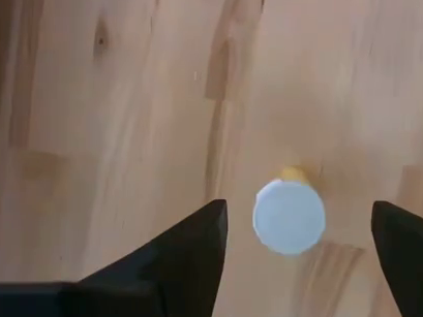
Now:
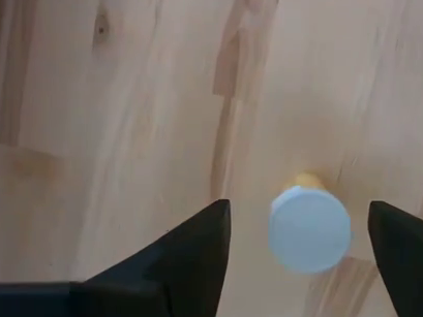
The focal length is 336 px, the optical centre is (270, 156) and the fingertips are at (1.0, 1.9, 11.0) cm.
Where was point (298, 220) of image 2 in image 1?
[277, 211]
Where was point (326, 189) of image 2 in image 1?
[307, 181]
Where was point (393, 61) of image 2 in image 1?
[369, 62]
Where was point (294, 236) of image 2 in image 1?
[275, 224]
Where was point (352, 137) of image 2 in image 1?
[333, 133]
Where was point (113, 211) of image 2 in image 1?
[117, 207]
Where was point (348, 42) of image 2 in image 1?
[327, 47]
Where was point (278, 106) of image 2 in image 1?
[266, 107]
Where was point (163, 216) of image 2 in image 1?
[164, 213]
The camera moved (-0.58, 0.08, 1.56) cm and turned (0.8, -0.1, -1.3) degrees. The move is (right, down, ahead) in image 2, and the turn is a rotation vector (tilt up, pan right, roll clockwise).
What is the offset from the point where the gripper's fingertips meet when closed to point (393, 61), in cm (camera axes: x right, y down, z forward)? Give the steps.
In image 1: (369, 62)
Lens distortion: small
Corrected for the turn = (369, 62) rotated by (-0.8, 0.1, 1.3) degrees = (371, 69)
Shift in x = 371 − 393 = -22 px
Pixels from centre = 371 − 270 = 101 px
Depth = (focal length × move right − pixels from centre × move ahead) ÷ shift = (336 × (-0.58) − 101 × 1.56) ÷ (-22) = (-194.88 − 157.56) ÷ (-22) = -352.44 ÷ (-22) = 16.0 cm
Right of the camera = (x − centre x) × depth ÷ focal length = (393 − 270) × 16.0 ÷ 336 = 5.9 cm
Down from the camera = (y − centre y) × depth ÷ focal length = (61 − 156) × 16.0 ÷ 336 = -4.5 cm
Offset = (right, down, depth) − fingertips = (5.9, -4.5, 16.0) − (1.0, 1.9, 11.0) = (4.9, -6.4, 5.0) cm
Is that point where the fingertips would close? no
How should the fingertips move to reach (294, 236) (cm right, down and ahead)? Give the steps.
In image 1: (275, 224)
Lens distortion: small
Corrected for the turn = (275, 224) rotated by (-0.8, 0.1, 1.3) degrees = (274, 229)
Shift in x = 274 − 294 = -20 px
Pixels from centre = 274 − 270 = 4 px
Depth = (focal length × move right − pixels from centre × move ahead) ÷ shift = (336 × (-0.58) − 4 × 1.56) ÷ (-20) = (-194.88 − 6.24) ÷ (-20) = -201.12 ÷ (-20) = 10.1 cm
Right of the camera = (x − centre x) × depth ÷ focal length = (294 − 270) × 10.1 ÷ 336 = 0.7 cm
Down from the camera = (y − centre y) × depth ÷ focal length = (236 − 156) × 10.1 ÷ 336 = 2.4 cm
Offset = (right, down, depth) − fingertips = (0.7, 2.4, 10.1) − (1.0, 1.9, 11.0) = (-0.3, 0.5, -0.9) cm
Is that point where the fingertips would close? yes
